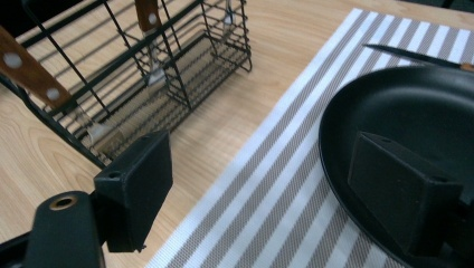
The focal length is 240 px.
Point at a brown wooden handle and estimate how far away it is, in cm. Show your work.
Pixel: (20, 67)
Opposite edges: (15, 82), (36, 60)
Size in the image = √((36 - 15)² + (82 - 60)²) = 30 px
Real size ≈ 1.4 cm
Distance = focal length × real size / size in the image = 240 × 1.4 / 30 = 11.2 cm
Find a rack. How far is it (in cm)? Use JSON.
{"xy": [100, 63], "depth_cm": 37.4}
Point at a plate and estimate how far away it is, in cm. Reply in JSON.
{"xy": [407, 104], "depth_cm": 24.7}
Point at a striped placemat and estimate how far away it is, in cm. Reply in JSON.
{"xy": [267, 220], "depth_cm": 20.9}
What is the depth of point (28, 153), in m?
0.286
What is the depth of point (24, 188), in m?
0.259
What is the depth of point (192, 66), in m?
0.341
